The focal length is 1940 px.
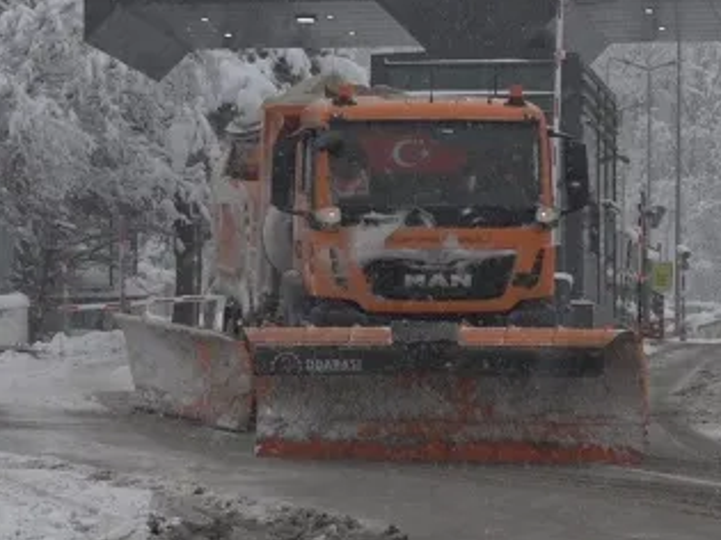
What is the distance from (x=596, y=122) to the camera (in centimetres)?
1997

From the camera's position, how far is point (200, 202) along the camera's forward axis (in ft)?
118

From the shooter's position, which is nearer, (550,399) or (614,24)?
(550,399)

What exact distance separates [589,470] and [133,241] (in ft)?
87.4

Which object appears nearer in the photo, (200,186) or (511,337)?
(511,337)

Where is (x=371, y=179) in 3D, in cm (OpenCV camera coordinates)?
(9, -72, 1542)

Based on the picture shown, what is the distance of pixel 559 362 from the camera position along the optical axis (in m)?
14.0

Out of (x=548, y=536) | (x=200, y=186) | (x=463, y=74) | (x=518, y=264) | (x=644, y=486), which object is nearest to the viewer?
(x=548, y=536)

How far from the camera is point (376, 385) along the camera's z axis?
14.6m

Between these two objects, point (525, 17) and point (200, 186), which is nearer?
point (525, 17)

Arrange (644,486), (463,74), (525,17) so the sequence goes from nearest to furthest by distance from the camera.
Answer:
(644,486), (463,74), (525,17)

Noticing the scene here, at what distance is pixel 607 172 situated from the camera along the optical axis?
20904mm

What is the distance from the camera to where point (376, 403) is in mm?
14607

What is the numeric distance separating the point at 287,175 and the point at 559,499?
16.0 feet

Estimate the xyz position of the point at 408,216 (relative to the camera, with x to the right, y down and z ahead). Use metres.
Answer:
(0.38, -0.42, 15.22)

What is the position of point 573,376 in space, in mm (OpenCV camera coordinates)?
(1560, 781, 14140)

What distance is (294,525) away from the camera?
10.3 metres

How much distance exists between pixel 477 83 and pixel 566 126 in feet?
3.29

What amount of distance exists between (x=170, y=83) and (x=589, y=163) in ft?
67.4

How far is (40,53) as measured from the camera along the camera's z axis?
3536 centimetres

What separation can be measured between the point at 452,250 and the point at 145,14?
15.5 metres

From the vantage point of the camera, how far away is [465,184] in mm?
15347

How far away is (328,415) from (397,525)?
13.1ft
